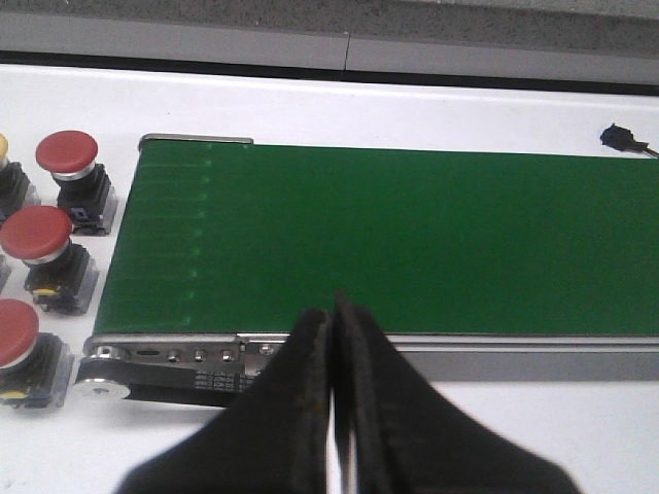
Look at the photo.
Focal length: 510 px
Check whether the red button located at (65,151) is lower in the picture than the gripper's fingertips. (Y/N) N
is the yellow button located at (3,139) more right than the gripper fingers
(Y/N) N
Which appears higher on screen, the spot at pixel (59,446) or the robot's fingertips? the robot's fingertips
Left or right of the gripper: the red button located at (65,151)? left
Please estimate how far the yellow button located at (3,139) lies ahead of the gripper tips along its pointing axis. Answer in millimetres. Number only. 252
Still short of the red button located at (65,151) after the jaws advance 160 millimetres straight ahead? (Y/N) Y
